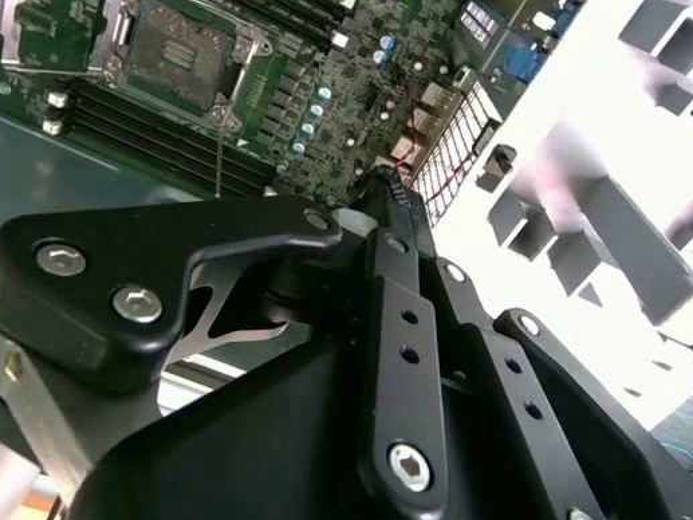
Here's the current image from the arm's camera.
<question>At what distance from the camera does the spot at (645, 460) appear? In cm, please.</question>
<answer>9.0 centimetres</answer>
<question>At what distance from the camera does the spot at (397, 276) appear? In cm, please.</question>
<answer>11.1 centimetres</answer>
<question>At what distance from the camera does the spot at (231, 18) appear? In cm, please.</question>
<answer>31.4 centimetres</answer>
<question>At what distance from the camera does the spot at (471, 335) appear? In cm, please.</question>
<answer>10.3 centimetres</answer>
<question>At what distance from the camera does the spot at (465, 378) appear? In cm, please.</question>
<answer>10.0 centimetres</answer>
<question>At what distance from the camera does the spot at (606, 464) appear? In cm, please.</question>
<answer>9.5 centimetres</answer>
